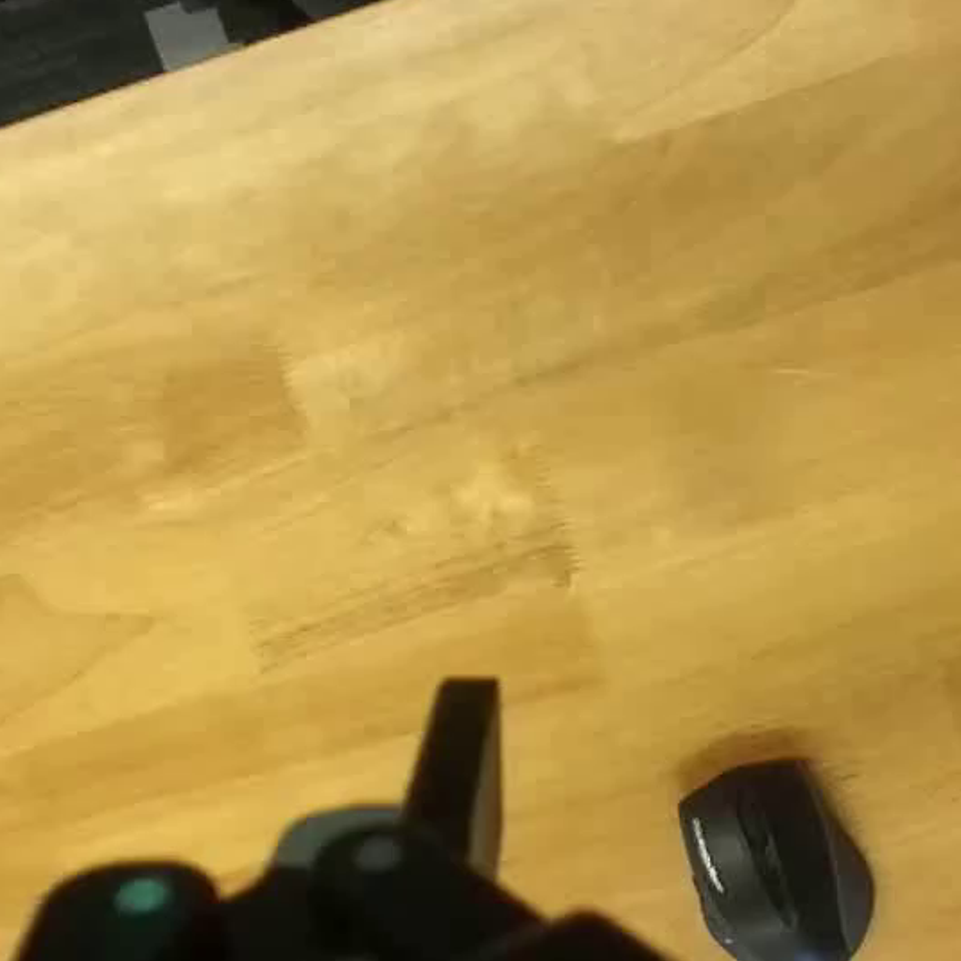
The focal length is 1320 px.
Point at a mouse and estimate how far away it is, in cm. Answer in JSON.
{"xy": [780, 872], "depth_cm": 52.5}
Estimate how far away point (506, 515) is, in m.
0.52
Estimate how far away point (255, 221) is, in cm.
48.8
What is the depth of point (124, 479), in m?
0.51
